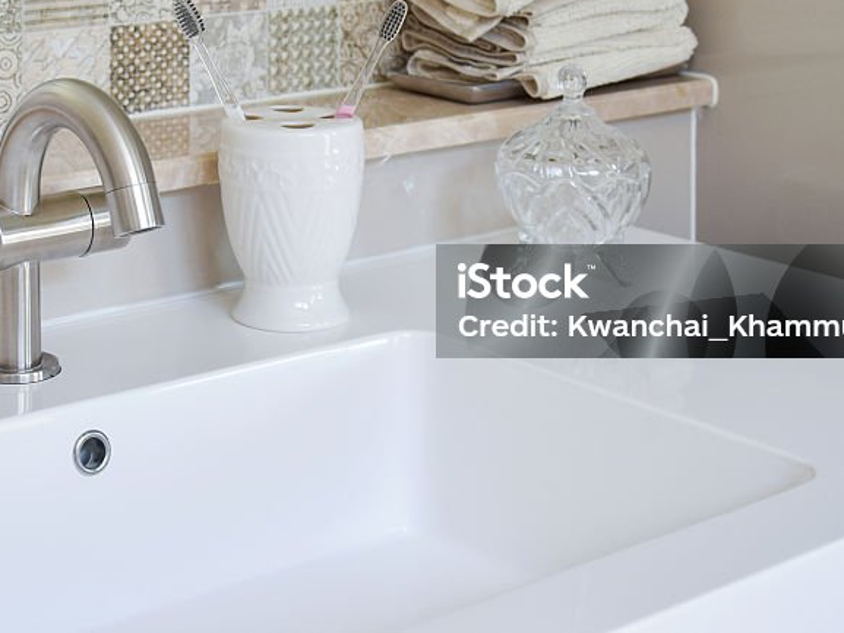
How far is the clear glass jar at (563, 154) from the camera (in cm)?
131.9
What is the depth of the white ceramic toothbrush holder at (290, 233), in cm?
119.4
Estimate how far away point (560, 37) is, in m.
1.444
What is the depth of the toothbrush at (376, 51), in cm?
126.3
